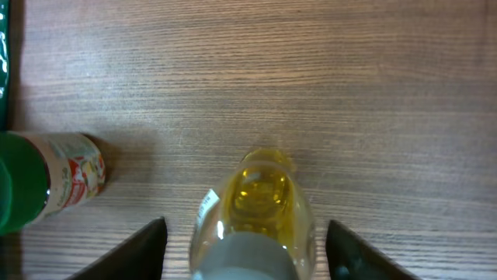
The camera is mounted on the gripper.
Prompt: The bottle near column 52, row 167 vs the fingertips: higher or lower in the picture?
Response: Higher.

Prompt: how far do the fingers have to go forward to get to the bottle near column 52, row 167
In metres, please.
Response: 0.074 metres.

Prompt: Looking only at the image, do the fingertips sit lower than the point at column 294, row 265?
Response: No.

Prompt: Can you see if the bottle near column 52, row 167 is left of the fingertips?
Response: Yes.

